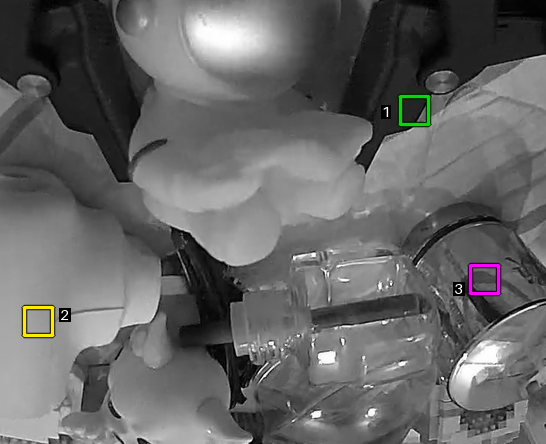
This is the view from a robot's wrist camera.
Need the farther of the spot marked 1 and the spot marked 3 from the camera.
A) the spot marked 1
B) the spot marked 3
B
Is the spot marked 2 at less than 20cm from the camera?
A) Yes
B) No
A
